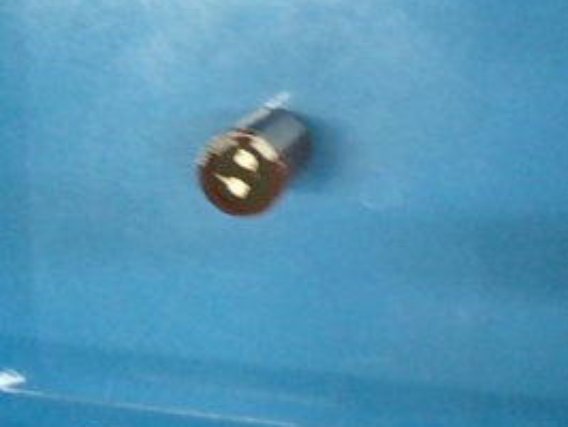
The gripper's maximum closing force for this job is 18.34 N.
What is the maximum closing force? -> 18.34 N
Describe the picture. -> A small dark cylindrical part with two shiny metal tabs on its end lies on a smooth blue surface.
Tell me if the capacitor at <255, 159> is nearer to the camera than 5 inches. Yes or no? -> no
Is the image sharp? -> No, it's blurry.
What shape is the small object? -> It is a short cylinder with a round end.
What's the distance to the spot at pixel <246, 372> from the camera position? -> About 14 inches.
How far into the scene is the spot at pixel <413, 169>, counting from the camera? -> It's about 12 inches away.
